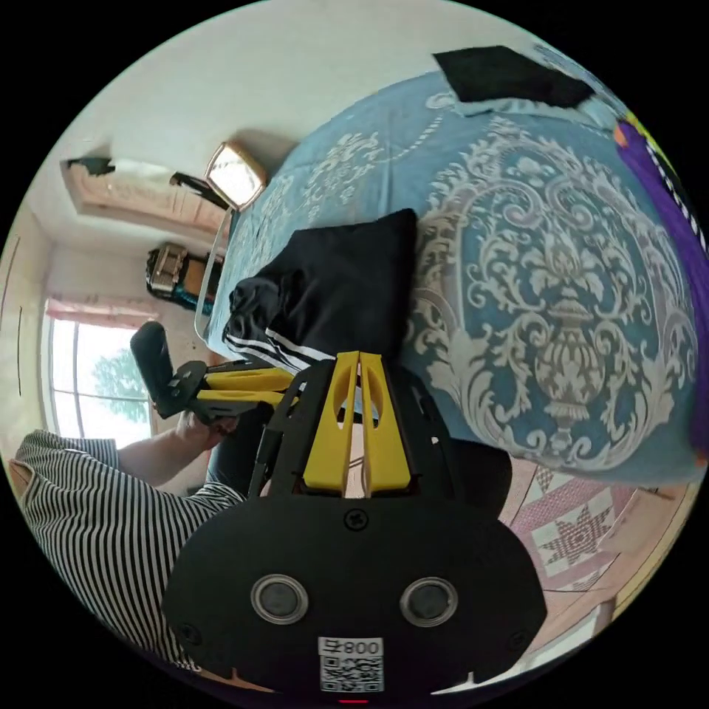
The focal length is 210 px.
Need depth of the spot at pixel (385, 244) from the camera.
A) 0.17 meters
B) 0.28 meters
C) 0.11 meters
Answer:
B
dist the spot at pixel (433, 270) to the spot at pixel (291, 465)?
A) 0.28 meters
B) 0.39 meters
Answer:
A
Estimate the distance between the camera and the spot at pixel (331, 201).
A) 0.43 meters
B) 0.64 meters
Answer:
A
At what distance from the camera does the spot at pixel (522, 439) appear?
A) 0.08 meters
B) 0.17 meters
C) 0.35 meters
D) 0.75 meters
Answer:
B
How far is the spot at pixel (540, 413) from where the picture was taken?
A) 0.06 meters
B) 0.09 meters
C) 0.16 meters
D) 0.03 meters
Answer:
C
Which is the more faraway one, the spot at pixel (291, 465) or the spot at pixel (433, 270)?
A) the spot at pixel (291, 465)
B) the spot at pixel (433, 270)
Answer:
B
